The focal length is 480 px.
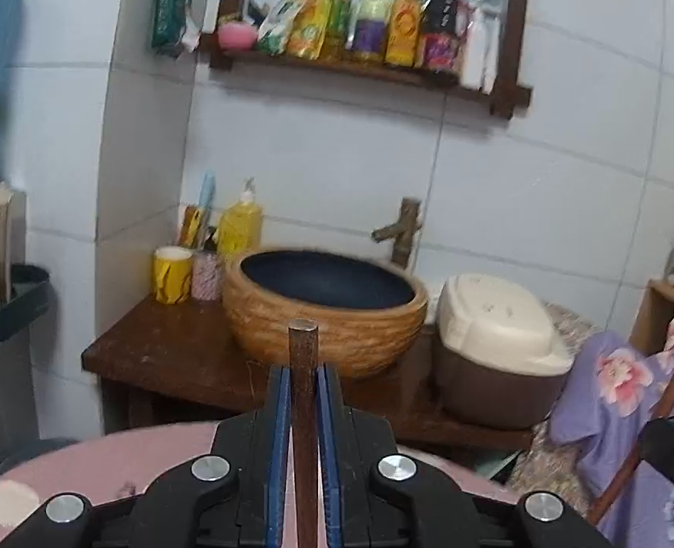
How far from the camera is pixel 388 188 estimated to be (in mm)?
1089

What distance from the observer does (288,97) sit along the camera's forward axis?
3.393 feet

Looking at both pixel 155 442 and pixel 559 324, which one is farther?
pixel 559 324

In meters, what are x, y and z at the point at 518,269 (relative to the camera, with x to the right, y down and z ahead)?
(0.458, -0.009, 1.135)

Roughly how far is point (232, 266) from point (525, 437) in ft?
1.988

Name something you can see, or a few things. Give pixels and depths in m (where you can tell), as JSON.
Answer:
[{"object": "pink polka-dot table", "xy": [21, 505]}, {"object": "woven basin", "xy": [326, 310], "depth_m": 0.721}, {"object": "wooden counter", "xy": [180, 357], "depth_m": 0.788}, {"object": "brown wooden chopstick", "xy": [305, 511]}, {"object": "rice cooker", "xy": [504, 349], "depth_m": 0.662}]

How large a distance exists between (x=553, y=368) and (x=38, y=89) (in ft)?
3.180

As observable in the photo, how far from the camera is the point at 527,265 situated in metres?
1.131

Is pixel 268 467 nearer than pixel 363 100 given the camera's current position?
Yes

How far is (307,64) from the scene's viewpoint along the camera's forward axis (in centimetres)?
92.9

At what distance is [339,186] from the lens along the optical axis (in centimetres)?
109.0

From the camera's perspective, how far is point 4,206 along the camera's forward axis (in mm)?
524

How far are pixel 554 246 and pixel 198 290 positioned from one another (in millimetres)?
876

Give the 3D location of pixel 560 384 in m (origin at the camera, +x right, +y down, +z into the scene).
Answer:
(0.364, 0.180, 0.692)

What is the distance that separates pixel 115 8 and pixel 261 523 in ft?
2.608

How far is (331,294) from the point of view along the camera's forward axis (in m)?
1.011

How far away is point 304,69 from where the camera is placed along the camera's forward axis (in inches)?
39.22
